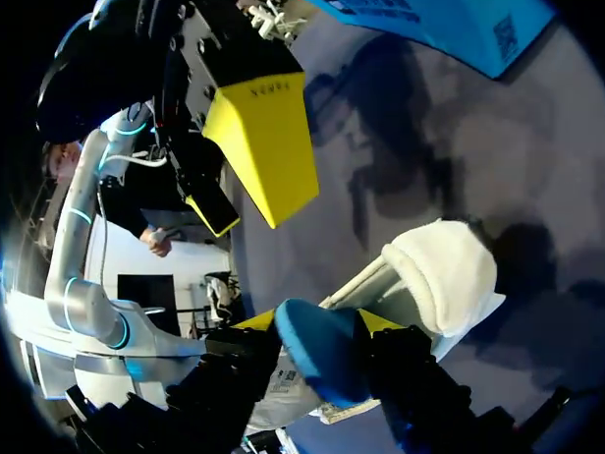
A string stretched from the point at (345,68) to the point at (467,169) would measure 259mm.
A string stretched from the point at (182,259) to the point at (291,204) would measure 3252mm.
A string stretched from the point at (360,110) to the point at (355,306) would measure 236mm.
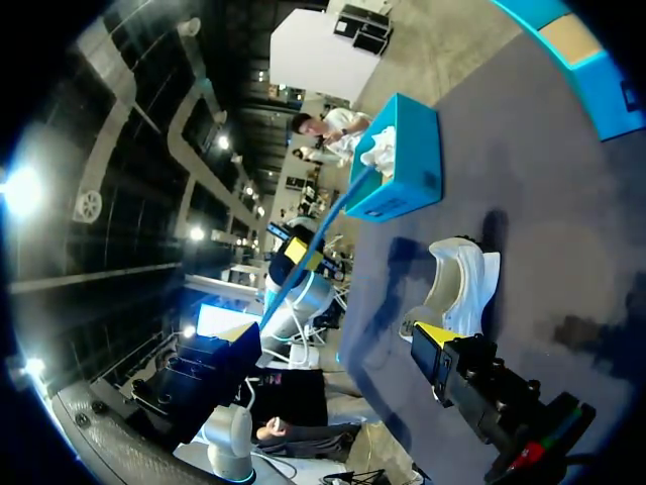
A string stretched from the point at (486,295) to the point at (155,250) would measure 6289mm.
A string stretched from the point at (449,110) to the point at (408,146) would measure 194mm.
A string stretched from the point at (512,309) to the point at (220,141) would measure 7891mm.
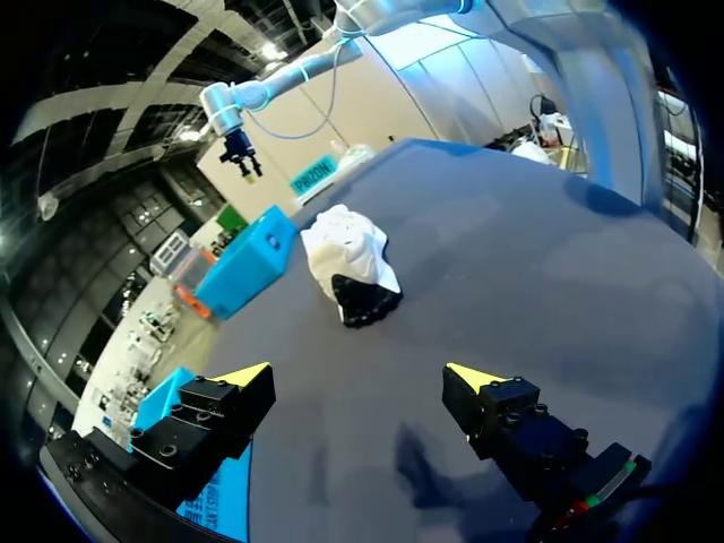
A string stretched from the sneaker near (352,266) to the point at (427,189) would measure 322mm.
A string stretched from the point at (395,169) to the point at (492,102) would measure 2189mm.
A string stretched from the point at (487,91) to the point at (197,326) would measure 6402mm.
